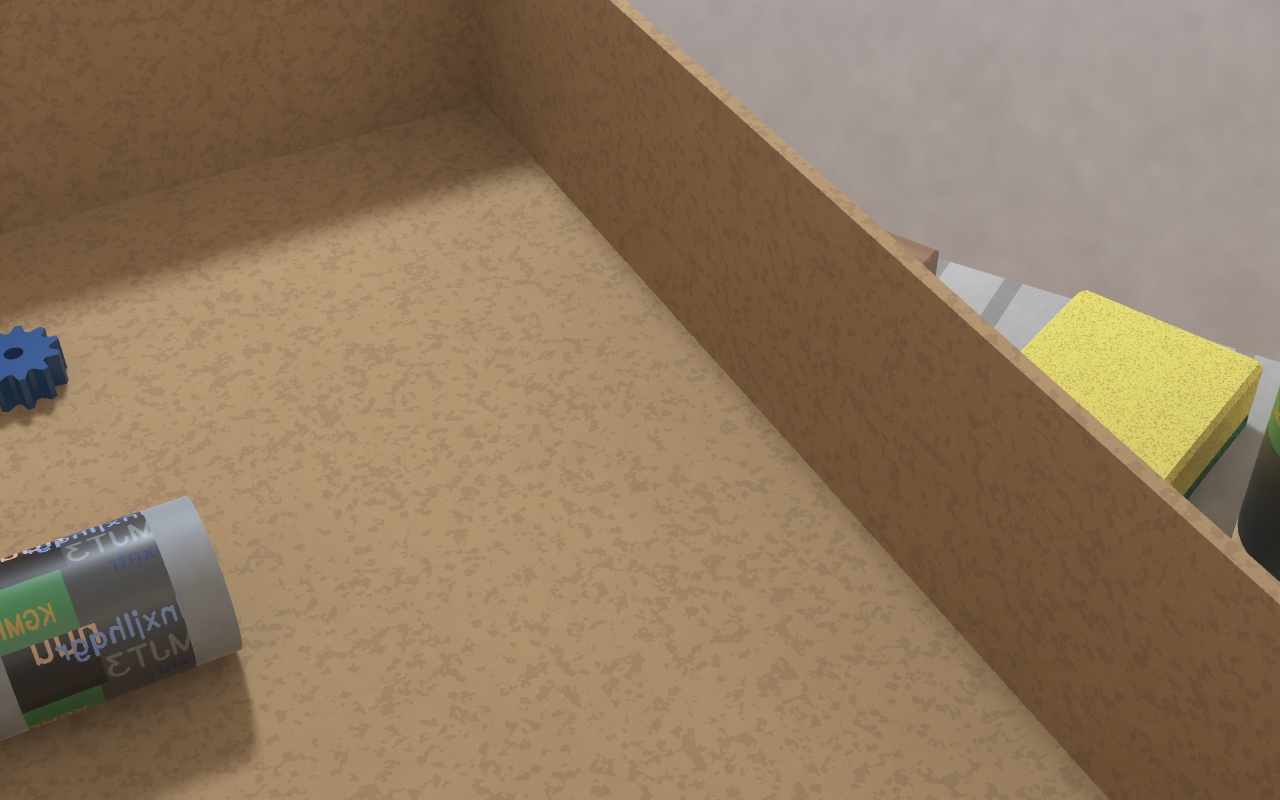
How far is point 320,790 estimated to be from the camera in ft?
1.664

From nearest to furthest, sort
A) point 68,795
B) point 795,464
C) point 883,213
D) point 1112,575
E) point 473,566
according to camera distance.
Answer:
point 1112,575, point 68,795, point 473,566, point 795,464, point 883,213

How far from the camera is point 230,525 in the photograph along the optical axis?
593mm

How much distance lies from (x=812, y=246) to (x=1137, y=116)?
0.483 meters

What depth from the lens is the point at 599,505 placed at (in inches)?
23.58

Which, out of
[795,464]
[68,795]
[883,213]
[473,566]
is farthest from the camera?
[883,213]

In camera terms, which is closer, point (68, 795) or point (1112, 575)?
point (1112, 575)

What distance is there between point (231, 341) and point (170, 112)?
0.127 meters

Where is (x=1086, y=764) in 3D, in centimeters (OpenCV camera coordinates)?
(13.5, 11.0, 50.7)

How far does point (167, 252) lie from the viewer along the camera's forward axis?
0.718m

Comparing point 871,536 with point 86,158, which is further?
point 86,158

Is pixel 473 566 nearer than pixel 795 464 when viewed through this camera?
Yes

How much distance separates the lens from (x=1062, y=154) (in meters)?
1.016

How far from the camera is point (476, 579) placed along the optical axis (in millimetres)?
572

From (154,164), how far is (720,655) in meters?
0.365

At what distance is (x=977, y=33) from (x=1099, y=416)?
1.578 feet

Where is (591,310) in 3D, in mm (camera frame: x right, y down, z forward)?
(-20, -37, 684)

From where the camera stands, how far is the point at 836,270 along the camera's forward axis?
0.548 m

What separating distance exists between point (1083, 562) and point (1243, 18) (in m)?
0.525

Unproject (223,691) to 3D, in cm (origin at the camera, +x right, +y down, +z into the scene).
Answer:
(-13.3, 9.3, 53.6)

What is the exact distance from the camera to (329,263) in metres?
0.711

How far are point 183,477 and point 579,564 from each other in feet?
0.500

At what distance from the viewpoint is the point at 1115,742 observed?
489 mm
